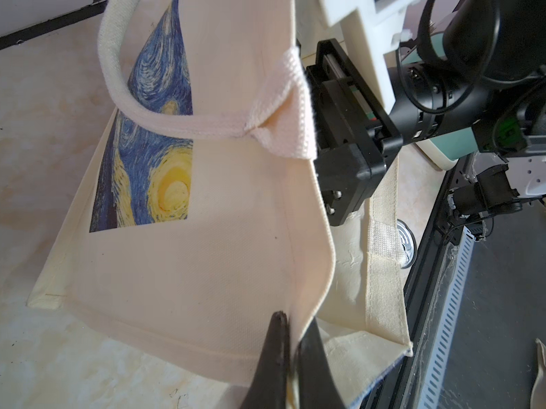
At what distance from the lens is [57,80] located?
1.131ft

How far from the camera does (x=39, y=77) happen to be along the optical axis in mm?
338

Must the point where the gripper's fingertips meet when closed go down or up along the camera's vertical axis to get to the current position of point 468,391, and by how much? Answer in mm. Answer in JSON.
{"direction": "down", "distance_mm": 271}

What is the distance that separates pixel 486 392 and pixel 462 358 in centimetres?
7.2

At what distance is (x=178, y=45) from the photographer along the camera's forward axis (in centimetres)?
14.9

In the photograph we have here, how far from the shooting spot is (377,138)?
4.89 inches

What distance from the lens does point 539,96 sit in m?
0.145

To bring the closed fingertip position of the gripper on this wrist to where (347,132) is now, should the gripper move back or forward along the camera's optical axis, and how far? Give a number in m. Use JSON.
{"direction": "forward", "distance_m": 0.026}

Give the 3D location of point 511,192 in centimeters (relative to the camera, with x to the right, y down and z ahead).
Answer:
(43.3, -2.0, 38.6)

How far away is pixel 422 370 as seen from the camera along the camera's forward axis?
385 millimetres

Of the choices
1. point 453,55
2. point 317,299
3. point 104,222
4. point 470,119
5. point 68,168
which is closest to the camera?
point 317,299

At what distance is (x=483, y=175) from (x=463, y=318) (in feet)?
0.900

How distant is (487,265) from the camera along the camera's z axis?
499mm

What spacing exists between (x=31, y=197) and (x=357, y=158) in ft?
1.259

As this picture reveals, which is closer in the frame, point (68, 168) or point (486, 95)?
point (486, 95)

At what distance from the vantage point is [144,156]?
0.549 ft

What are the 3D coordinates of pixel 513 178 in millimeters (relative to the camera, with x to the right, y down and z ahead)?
(432, -44, 382)

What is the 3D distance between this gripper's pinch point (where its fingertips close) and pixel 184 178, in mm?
96

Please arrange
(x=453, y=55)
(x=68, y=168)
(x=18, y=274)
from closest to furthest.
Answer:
1. (x=453, y=55)
2. (x=18, y=274)
3. (x=68, y=168)

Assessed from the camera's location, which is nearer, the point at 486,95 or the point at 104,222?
the point at 486,95

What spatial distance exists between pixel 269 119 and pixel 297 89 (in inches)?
0.54

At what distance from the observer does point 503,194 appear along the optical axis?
0.400 meters

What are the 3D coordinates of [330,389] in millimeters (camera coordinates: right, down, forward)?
(15, 46, 61)

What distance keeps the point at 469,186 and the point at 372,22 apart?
1.769ft

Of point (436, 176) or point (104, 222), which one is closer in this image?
point (104, 222)

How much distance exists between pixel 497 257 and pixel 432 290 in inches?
9.45

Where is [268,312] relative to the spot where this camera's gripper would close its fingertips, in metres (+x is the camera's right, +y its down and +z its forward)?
(-0.008, -0.005, 0.000)
